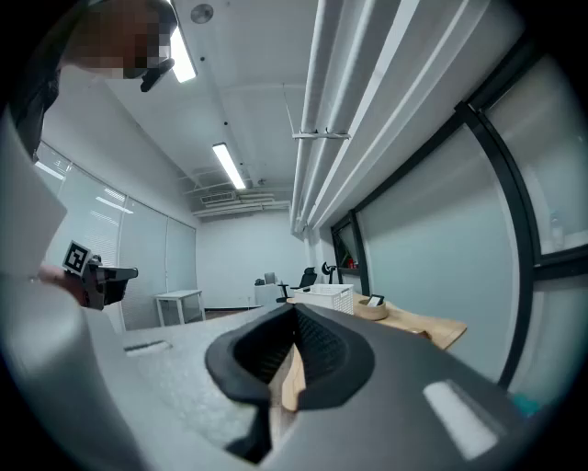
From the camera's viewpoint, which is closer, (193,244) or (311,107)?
(311,107)

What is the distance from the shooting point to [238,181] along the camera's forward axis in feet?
8.25

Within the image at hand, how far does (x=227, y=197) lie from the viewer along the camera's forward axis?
3346 mm

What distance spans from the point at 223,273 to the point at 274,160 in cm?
321.5

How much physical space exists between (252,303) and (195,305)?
157.7cm

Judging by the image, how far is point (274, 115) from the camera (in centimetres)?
176.2

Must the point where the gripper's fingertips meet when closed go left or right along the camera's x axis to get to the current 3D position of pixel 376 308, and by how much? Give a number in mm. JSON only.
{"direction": "right", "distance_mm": 482}

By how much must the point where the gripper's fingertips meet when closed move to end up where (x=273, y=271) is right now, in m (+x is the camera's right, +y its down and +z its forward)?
(-0.563, 0.934, 3.581)

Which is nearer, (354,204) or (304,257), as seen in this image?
(354,204)

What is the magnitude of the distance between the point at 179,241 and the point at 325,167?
3.63 m

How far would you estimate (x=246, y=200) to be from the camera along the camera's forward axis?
353.9 cm

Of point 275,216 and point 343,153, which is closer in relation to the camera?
point 343,153

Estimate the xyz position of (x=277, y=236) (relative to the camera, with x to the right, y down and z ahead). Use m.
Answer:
(-0.488, 0.035, 3.894)

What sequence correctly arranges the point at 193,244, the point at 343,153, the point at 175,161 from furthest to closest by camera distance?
the point at 193,244 → the point at 175,161 → the point at 343,153

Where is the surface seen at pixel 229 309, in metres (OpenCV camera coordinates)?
(-1.804, 2.052, 3.381)

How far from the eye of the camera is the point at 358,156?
1111mm

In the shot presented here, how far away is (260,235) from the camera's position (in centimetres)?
387.2

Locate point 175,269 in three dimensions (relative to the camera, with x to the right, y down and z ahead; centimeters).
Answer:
(-277.7, 77.9, 260.0)

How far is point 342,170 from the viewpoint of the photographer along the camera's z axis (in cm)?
133.5

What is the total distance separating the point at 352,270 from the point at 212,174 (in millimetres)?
3688

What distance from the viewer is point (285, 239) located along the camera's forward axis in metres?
3.89

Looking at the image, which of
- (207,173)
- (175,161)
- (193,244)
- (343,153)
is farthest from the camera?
(193,244)

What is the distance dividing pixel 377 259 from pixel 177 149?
12.990ft

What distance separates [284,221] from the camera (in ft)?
13.13

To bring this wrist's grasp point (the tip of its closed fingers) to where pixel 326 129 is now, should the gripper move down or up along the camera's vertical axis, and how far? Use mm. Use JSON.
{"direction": "up", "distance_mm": 860}

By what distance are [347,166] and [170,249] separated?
12.170 feet

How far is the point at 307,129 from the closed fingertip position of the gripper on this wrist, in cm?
106.9
